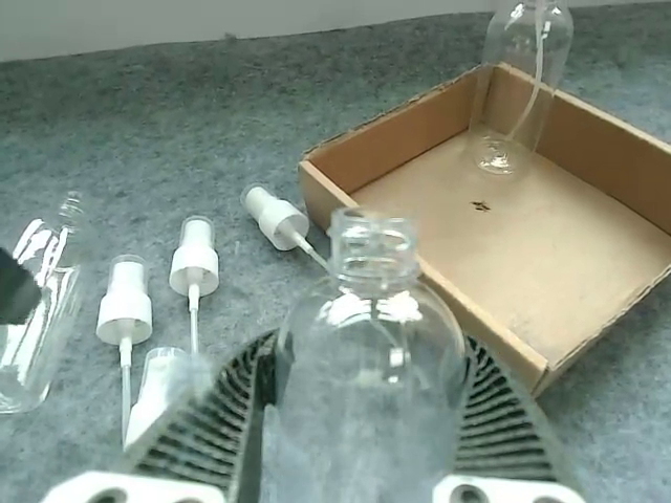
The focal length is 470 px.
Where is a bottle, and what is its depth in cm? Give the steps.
Position in the image: (529, 31)
Endpoints: (478, 77), (554, 91)
Size in pixels = sqrt((554 - 478)**2 + (91 - 77)**2) = 77 px
Physical size ~ 4.1 cm
Depth = focal length * physical size / size in pixels = 470 * 4.1 / 77 = 25.0 cm
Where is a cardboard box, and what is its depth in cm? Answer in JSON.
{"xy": [541, 256], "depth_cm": 24.9}
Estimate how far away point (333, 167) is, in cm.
26.2
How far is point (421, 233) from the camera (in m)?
0.26
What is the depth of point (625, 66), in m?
0.37
